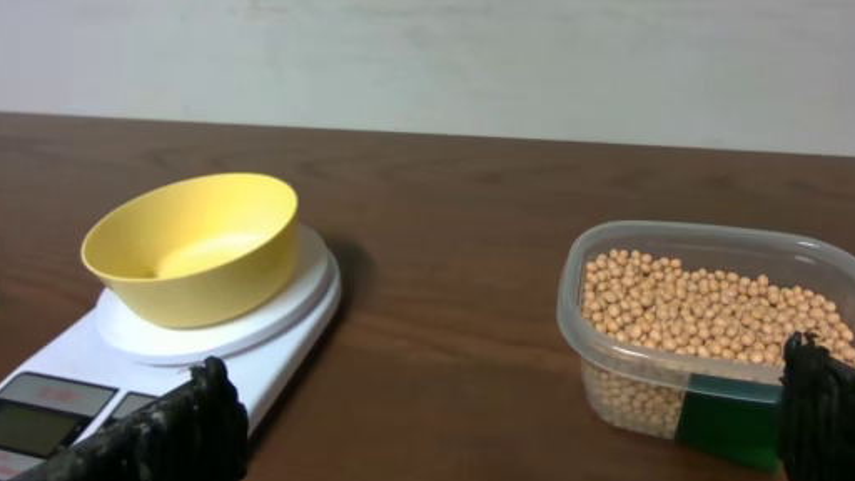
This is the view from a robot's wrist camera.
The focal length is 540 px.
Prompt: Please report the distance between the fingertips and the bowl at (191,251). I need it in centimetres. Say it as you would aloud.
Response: thirty-four centimetres

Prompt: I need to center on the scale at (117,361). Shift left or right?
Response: left

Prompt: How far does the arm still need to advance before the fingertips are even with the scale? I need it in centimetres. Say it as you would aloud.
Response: seventeen centimetres

